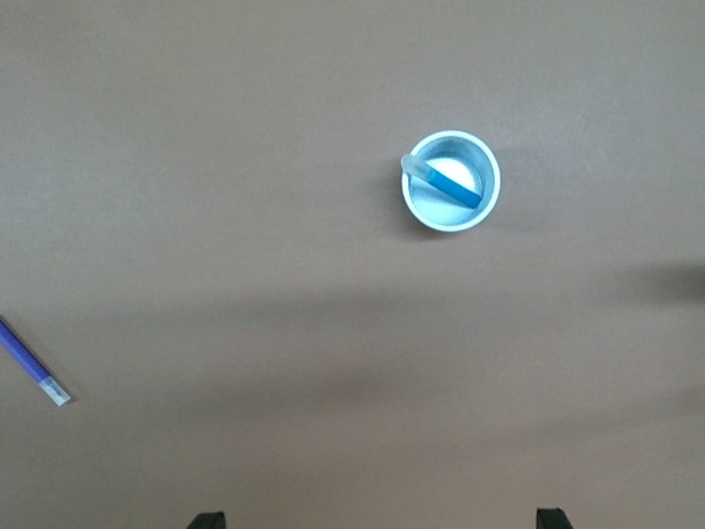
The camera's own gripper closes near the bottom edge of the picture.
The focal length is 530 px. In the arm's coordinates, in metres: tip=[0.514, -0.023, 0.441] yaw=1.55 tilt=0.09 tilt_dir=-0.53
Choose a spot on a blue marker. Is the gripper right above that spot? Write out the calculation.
Blue marker: at (448, 181)
Spot straight below the gripper: (420, 303)
Gap right in the image ≈ 0.030 m
Gap up in the image ≈ 0.132 m
Image right, in the arm's axes = (cos(yaw), sin(yaw)) = (cos(1.55), sin(1.55)) = (0.021, 1.000)
Image up, in the arm's axes = (-sin(yaw), cos(yaw)) = (-1.000, 0.021)
Move = gap right × image right + gap up × image up = 0.030 × (0.021, 1.000) + 0.132 × (-1.000, 0.021) = (-0.131, 0.033) m
Goal = tip + move = (0.514, -0.023) + (-0.131, 0.033) = (0.383, 0.010) m
Length of the move = √((-0.131)² + 0.033²) = 0.135 m
Lined up (within 0.02 m)? 0.135 ≥ 0.02, so no
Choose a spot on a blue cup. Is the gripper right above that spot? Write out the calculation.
Blue cup: at (486, 204)
Spot straight below the gripper: (420, 303)
Gap right in the image ≈ 0.065 m
Gap up in the image ≈ 0.107 m
Image right, in the arm's axes = (cos(yaw), sin(yaw)) = (cos(1.55), sin(1.55)) = (0.021, 1.000)
Image up, in the arm's axes = (-sin(yaw), cos(yaw)) = (-1.000, 0.021)
Move = gap right × image right + gap up × image up = 0.065 × (0.021, 1.000) + 0.107 × (-1.000, 0.021) = (-0.106, 0.067) m
Goal = tip + move = (0.514, -0.023) + (-0.106, 0.067) = (0.408, 0.044) m
Length of the move = √((-0.106)² + 0.067²) = 0.125 m
Lined up (within 0.02 m)? 0.125 ≥ 0.02, so no
